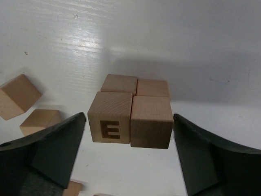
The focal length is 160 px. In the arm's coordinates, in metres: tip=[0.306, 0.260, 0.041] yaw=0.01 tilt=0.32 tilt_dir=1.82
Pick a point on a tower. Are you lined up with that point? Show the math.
Tower: at (151, 118)
Going straight down, the gripper lands at: (127, 117)
Gap right in the picture: about 0.020 m
Gap up in the picture: about 0.023 m
Picture right, in the arm's axes = (cos(yaw), sin(yaw)) = (cos(0.01), sin(0.01)) = (1.000, 0.010)
Picture up, in the arm's axes = (-sin(yaw), cos(yaw)) = (-0.010, 1.000)
Move = gap right * picture right + gap up * picture up = 0.020 * (1.000, 0.010) + 0.023 * (-0.010, 1.000) = (0.020, 0.023) m
New position = tip + move = (0.306, 0.260) + (0.020, 0.023) = (0.326, 0.283) m
Length of the move = sqrt(0.020^2 + 0.023^2) = 0.030 m
Lined up (within 0.02 m)? 0.030 >= 0.02, so no
